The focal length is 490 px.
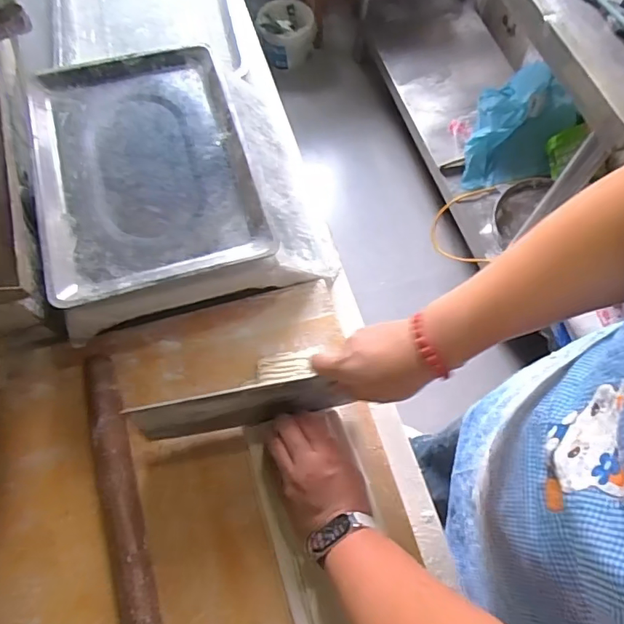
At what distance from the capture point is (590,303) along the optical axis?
1.237 feet

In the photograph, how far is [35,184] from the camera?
556mm

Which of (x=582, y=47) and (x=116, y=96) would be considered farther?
(x=582, y=47)

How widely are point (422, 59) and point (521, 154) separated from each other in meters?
0.729

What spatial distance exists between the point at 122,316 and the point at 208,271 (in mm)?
116

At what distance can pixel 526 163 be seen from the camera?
1.413 m

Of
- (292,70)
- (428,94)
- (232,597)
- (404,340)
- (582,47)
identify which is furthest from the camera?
(292,70)

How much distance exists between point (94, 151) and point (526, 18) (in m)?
0.740

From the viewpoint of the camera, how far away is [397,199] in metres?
1.689

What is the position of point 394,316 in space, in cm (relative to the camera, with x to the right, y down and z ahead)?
(24.5, 1.2, 145.3)

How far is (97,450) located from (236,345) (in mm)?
184

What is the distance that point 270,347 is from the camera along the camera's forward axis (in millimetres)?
582

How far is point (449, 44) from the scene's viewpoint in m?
1.904

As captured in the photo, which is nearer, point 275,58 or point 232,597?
point 232,597

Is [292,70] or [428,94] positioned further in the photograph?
[292,70]

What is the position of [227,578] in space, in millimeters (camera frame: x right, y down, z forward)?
(-84, 264, 486)

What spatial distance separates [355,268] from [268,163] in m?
0.905

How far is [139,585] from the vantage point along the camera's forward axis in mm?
454

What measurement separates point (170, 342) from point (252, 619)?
0.303m

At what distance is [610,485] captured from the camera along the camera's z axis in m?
0.242

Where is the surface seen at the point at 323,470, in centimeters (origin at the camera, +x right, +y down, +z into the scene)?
(1.0, 14.7, 45.3)

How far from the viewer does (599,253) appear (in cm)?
35.9

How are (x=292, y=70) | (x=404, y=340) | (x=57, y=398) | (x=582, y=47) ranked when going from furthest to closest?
(x=292, y=70), (x=582, y=47), (x=57, y=398), (x=404, y=340)
